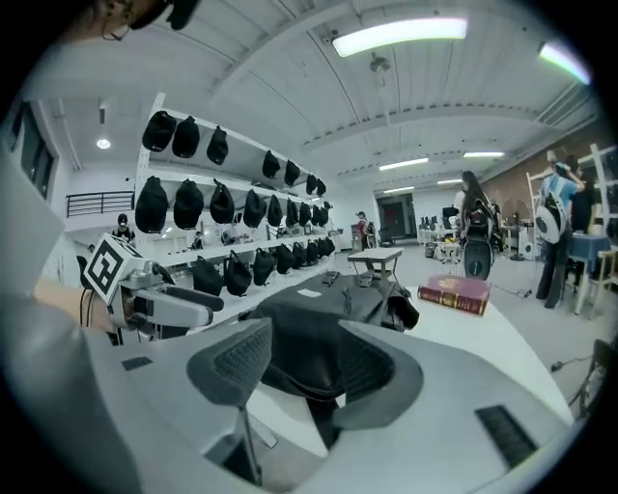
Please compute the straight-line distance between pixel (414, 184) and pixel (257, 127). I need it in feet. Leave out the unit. 17.2
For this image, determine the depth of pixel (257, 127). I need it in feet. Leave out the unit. 6.2
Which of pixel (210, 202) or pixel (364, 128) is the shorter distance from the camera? pixel (210, 202)
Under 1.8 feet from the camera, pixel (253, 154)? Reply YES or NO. NO
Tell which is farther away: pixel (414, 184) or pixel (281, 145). pixel (414, 184)
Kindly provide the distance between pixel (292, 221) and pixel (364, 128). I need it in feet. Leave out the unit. 7.3
